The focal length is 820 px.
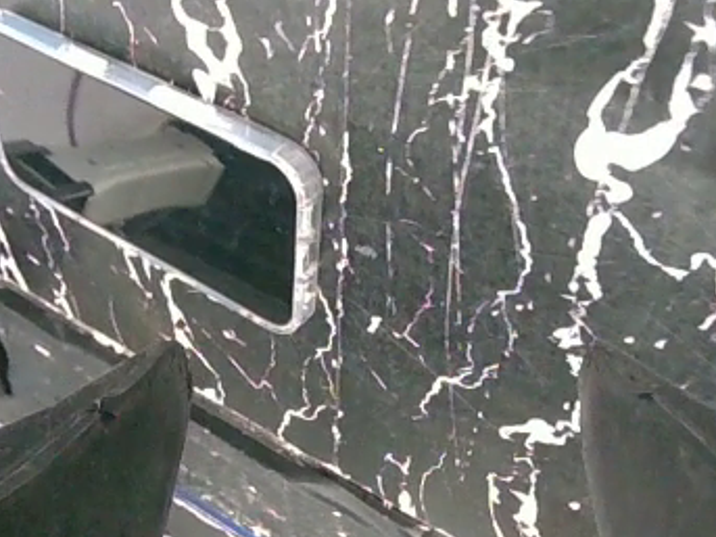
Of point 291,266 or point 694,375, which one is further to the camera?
point 291,266

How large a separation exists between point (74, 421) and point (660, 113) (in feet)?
0.446

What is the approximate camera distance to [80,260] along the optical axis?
36.7cm

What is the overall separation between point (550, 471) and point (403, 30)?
14.5 centimetres

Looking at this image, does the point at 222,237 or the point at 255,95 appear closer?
the point at 255,95

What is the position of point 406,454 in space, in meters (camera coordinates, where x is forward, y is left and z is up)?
(0.301, -0.018, -0.068)

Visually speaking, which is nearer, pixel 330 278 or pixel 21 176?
pixel 330 278

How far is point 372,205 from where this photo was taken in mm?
243

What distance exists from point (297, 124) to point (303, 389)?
4.57 inches

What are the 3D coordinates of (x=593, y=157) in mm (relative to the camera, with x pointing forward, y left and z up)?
(192, -56, 26)

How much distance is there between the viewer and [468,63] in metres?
0.198

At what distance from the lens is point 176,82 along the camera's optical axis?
10.48 inches

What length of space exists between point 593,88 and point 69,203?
22.0 cm

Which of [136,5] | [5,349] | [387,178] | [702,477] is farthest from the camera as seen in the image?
[5,349]

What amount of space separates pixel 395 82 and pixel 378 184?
0.034 m

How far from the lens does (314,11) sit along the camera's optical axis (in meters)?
0.218

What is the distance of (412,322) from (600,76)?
0.351 feet

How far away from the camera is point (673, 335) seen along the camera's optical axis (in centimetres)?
20.5

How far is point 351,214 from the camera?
0.821 feet

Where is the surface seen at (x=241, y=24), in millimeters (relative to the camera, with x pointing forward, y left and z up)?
(236, 34, 70)

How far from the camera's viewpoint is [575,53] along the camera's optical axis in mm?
181

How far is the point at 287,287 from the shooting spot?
0.274 meters

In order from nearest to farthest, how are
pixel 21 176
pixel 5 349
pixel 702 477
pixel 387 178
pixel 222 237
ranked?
pixel 702 477, pixel 387 178, pixel 222 237, pixel 21 176, pixel 5 349
